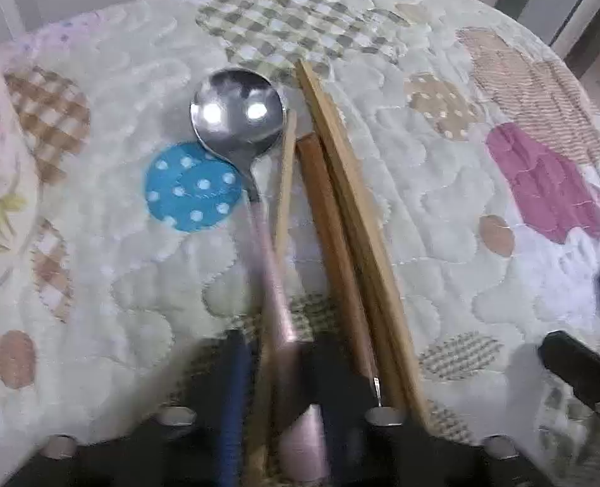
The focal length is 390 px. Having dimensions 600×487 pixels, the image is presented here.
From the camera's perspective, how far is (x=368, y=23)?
217mm

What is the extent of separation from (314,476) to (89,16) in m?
0.27

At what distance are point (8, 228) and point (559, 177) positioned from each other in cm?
27.1

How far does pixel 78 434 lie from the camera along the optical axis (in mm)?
104

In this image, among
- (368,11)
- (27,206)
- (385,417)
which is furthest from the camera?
(368,11)

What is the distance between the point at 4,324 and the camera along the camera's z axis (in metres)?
0.11

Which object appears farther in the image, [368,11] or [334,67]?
[368,11]

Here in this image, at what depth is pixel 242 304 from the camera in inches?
5.23

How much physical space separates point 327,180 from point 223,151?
0.04 m

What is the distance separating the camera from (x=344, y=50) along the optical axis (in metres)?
0.20

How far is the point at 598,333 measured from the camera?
15.1cm

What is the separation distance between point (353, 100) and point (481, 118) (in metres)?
0.08

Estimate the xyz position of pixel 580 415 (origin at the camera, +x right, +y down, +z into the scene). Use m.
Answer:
(0.130, 0.077, 0.131)

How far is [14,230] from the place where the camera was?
0.12 m

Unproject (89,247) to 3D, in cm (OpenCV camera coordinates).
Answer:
(-7.9, 0.1, 13.2)

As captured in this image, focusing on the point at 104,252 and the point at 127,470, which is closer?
the point at 127,470

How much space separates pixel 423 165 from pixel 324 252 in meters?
0.07

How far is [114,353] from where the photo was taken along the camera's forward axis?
0.12m

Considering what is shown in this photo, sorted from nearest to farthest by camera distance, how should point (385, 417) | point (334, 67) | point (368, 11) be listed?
point (385, 417) → point (334, 67) → point (368, 11)

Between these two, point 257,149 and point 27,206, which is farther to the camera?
point 257,149

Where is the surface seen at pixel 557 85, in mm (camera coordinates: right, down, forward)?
(199, -121, 233)

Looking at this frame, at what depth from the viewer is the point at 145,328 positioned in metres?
0.12

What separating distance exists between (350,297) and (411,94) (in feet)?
0.41
